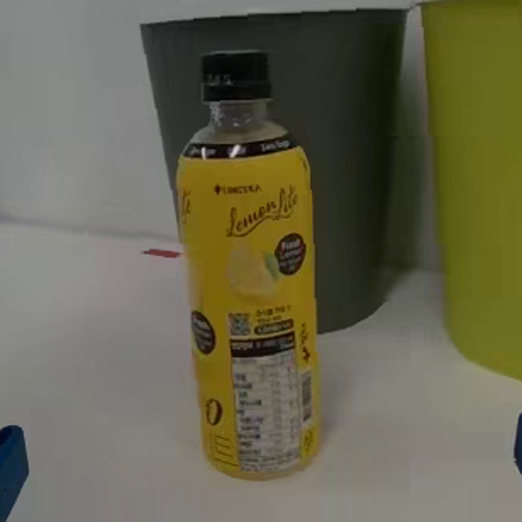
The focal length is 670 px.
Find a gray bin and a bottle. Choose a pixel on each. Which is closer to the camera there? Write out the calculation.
Gray bin: at (338, 87), depth ≈ 43.1 cm
Bottle: at (244, 200), depth ≈ 28.7 cm
Compare the depths: 28.7 < 43.1
Closer: bottle
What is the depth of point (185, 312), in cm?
54.9
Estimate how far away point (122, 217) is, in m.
0.78
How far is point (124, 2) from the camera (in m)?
0.67
